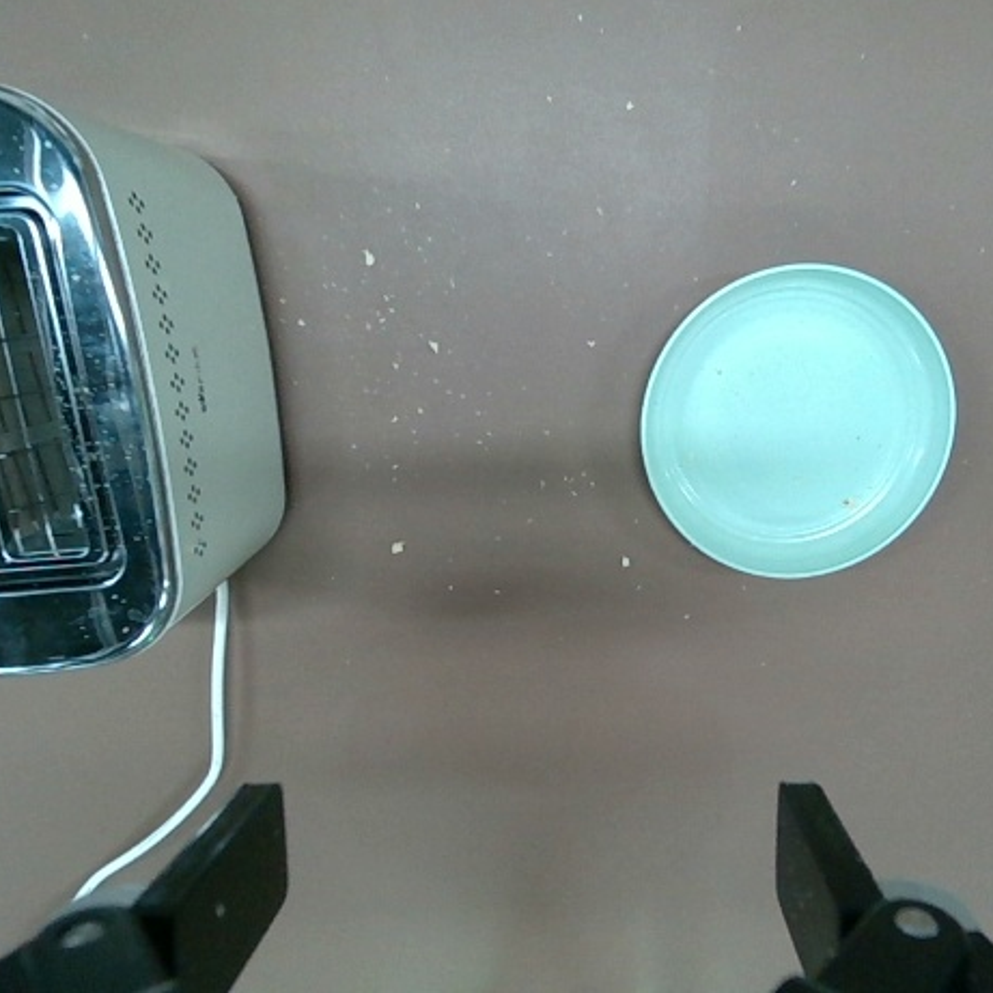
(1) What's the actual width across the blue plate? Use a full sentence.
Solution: The physical width of the blue plate comes out to 19.9 cm.
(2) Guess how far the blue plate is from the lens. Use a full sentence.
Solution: Relative to the camera, the blue plate sits at a depth of 53.6 cm.
